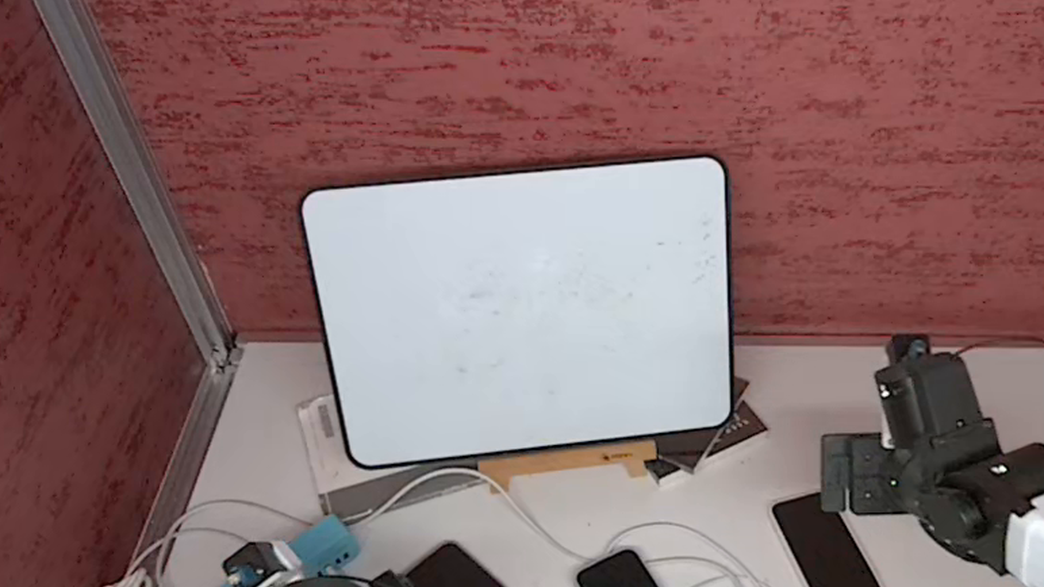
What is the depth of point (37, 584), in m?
0.91
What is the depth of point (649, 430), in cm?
105.9
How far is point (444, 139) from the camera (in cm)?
104.8
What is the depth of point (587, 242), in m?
0.95
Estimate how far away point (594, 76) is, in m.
0.98
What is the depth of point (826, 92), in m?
1.00
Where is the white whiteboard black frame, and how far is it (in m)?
(495, 310), 0.992 m
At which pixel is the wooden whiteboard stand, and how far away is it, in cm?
(583, 457), 105.4 cm
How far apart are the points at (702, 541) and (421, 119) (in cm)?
53.6
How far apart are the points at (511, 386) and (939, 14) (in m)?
0.56
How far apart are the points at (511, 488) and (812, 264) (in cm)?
44.8
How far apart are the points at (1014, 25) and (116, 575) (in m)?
1.07
